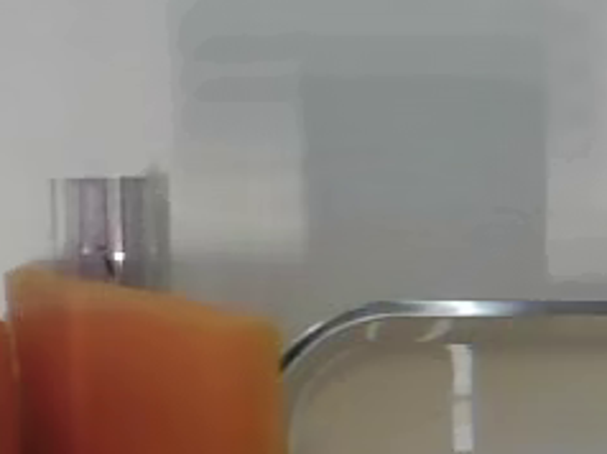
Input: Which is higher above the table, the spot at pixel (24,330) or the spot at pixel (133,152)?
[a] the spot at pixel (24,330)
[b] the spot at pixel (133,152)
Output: [a] the spot at pixel (24,330)
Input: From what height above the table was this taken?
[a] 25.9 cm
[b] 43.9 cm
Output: [a] 25.9 cm
